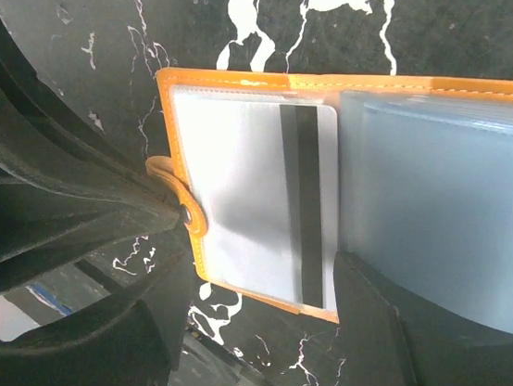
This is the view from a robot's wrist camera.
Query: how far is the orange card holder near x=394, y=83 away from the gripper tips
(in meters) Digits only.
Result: 0.075
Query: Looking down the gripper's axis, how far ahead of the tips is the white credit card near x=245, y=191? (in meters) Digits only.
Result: 0.025
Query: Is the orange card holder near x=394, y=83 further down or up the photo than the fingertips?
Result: up
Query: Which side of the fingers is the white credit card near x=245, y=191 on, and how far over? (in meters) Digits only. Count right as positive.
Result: -0.007
